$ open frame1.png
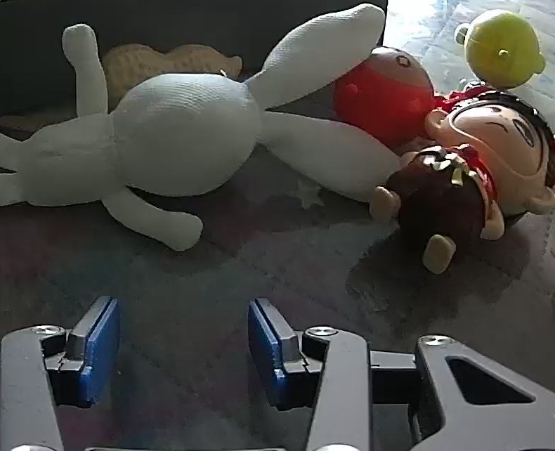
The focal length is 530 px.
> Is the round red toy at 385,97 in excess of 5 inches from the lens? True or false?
true
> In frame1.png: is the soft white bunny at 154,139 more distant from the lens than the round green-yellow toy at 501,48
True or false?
false
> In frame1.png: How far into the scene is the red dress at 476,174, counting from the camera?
about 7.2 inches
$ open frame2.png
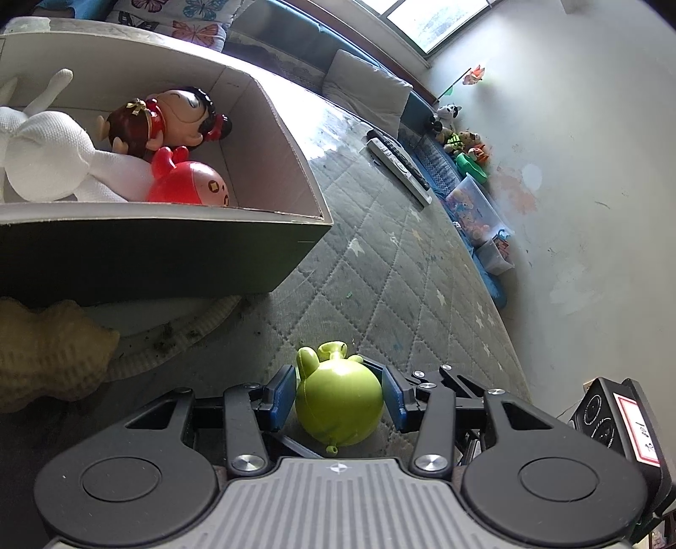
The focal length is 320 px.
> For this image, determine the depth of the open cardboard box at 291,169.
about 7.4 inches
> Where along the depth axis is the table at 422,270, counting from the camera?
about 15.5 inches
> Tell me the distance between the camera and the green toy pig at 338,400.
about 5.5 inches
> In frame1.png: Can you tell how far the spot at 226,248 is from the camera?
about 8.2 inches
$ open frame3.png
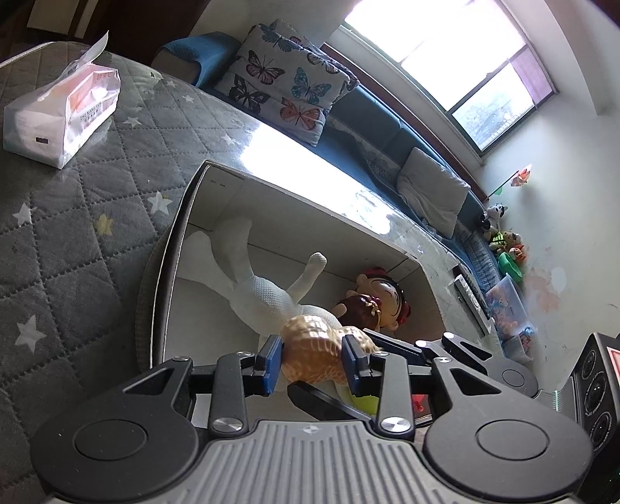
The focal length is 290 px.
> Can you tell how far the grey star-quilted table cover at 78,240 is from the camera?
about 6.4 inches
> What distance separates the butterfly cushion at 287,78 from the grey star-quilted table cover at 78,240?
about 56.1 inches
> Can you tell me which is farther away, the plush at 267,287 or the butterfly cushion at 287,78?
the butterfly cushion
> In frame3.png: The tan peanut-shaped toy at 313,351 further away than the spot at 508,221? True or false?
false
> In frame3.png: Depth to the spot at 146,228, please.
about 8.3 inches
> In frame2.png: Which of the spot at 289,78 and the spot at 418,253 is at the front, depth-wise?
the spot at 418,253
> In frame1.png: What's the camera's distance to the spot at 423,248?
about 7.7 inches
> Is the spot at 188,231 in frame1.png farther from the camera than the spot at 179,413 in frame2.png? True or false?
true
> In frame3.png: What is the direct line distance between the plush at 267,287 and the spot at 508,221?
about 104.4 inches
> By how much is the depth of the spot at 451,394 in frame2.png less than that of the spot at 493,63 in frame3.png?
68.1 inches
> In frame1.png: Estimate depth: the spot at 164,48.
about 10.2 inches
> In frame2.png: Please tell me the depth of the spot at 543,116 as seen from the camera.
about 63.0 inches
